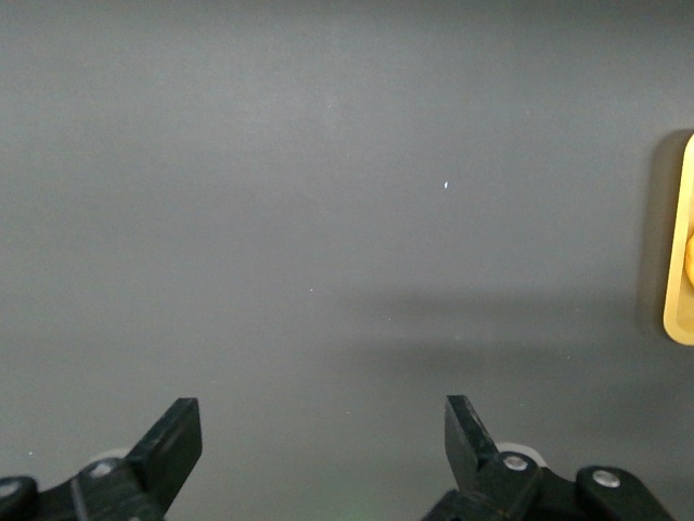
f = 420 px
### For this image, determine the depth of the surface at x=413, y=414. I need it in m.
0.576 meters

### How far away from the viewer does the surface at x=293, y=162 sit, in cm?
52.6 centimeters

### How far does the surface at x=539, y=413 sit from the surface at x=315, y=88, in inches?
20.2 inches

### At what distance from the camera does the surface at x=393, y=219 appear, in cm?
53.0 centimeters

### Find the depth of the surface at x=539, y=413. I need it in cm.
56.3 centimeters

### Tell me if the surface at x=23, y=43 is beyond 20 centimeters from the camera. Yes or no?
yes

